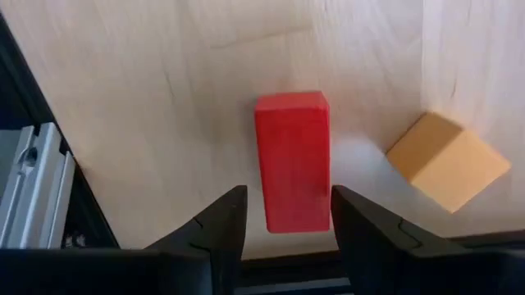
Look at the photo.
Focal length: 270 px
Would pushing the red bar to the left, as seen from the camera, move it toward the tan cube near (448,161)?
No
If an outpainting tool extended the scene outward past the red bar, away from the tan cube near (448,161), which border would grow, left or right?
Left
